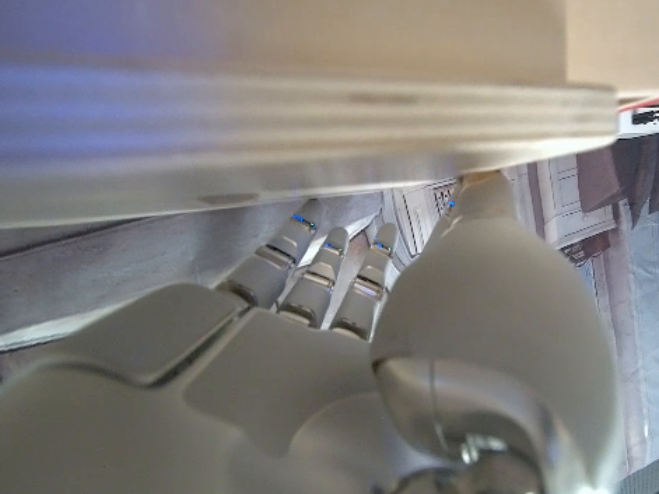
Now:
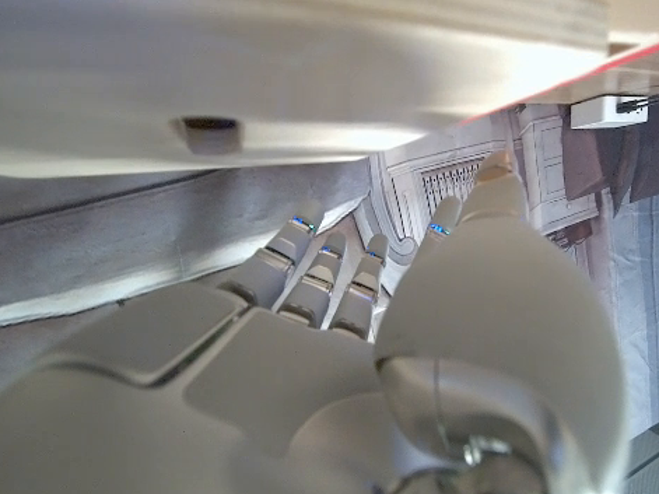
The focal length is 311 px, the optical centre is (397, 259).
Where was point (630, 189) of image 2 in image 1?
[648, 200]
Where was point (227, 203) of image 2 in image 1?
[243, 224]
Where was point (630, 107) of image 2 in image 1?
[646, 118]
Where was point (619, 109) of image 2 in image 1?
[635, 121]
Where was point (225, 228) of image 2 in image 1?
[241, 248]
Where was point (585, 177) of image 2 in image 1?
[601, 188]
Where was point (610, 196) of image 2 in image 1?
[628, 207]
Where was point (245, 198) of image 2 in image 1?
[260, 217]
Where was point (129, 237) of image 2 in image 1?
[150, 257]
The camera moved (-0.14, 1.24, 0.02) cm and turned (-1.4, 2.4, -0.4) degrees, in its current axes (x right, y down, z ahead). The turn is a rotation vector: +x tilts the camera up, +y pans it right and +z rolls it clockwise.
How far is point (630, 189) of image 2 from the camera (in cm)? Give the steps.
Same point in image 1: (648, 200)
Lens distortion: small
With the camera's turn undone = (648, 200) rotated by (1.4, -2.4, 0.4) degrees = (629, 196)
Disparity in y = 196 − 189 = 7 px, too small to triangulate
Depth by eye ≈ 75.8 cm
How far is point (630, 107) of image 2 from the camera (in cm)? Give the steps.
Same point in image 1: (646, 118)
Lens distortion: small, but non-square pixels can throw off triangulation
Depth by eye ≈ 59.2 cm
